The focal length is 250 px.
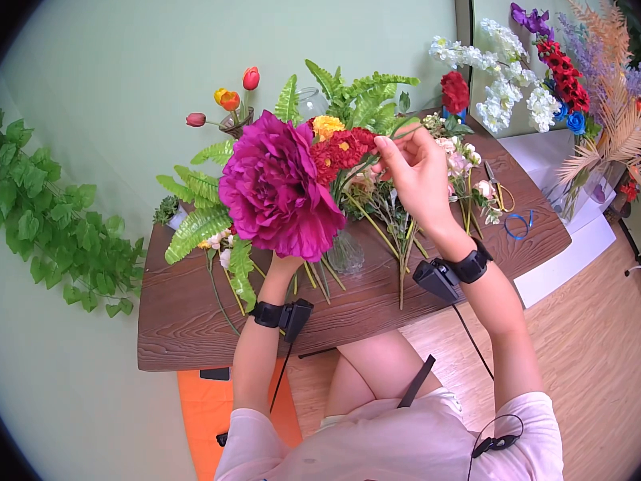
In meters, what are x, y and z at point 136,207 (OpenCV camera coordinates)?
(-0.800, -0.143, 0.836)

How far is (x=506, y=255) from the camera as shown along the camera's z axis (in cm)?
39.5

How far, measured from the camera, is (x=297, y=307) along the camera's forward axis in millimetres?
364

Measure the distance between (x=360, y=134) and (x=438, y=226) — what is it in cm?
13.2

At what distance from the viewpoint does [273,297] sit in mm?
346

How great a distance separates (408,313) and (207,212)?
36.3 centimetres

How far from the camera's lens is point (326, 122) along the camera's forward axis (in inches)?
10.18

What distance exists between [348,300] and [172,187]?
14.00 inches

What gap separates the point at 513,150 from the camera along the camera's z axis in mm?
687

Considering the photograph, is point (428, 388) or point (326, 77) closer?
point (326, 77)

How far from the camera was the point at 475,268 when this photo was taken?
24.0 cm

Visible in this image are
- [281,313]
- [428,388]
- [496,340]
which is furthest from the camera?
[428,388]

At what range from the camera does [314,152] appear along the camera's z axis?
23.1 centimetres

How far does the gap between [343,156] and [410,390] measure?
0.474 metres

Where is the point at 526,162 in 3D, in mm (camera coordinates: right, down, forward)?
(809, -314, 677)

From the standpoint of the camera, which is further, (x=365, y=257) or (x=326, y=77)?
(x=365, y=257)

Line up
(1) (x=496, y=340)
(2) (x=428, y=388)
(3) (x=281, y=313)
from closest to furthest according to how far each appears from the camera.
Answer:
(1) (x=496, y=340) → (3) (x=281, y=313) → (2) (x=428, y=388)

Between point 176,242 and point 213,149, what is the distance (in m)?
0.126

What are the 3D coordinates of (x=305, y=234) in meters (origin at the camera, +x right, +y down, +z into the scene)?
(-0.016, -0.006, 0.268)

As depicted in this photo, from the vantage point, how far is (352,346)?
54.5 cm

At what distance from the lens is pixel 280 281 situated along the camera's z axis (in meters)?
0.349

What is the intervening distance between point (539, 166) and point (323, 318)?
97.9cm
